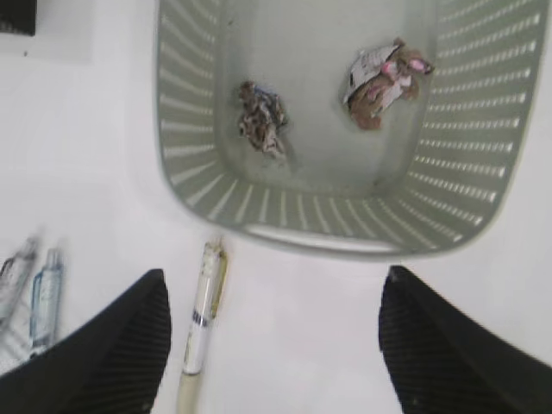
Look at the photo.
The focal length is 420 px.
Relative to the camera, the yellow pen located at x=199, y=324 sits at a depth of 262 mm.
Pixel x=81, y=197 has a depth from the camera of 262 mm.
The straight-line distance between pixel x=379, y=361 and pixel x=150, y=36 is 249 mm.
Measured in 3D, the distance from the yellow pen located at x=199, y=324 to pixel x=81, y=197 is 107 mm.
Along the camera's viewing axis, pixel x=379, y=361 is 278 mm out.
The direct distance between pixel x=327, y=389 and pixel x=180, y=296 works out to 114 mm.
Looking through the camera, pixel x=33, y=279 is about 263 mm away.
Measured from the camera, pixel x=519, y=184 is 267 mm away.
